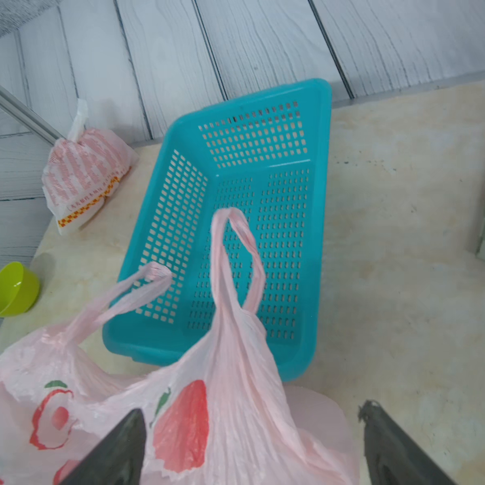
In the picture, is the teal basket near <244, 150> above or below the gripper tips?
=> The teal basket near <244, 150> appears above the gripper tips in the picture.
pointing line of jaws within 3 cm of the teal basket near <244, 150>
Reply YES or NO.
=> NO
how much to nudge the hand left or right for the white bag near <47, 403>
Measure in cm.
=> My estimate is 17.0 cm left.
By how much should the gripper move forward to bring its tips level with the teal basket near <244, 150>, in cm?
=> Something like 39.7 cm.
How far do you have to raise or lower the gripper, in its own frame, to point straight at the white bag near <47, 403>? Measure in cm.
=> Shift 10.8 cm down.
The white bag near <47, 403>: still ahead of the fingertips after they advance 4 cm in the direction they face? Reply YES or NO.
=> YES
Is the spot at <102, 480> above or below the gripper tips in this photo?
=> The spot at <102, 480> appears below the gripper tips in the photo.
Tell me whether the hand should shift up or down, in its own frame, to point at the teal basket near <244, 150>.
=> It's up in the gripper's frame.
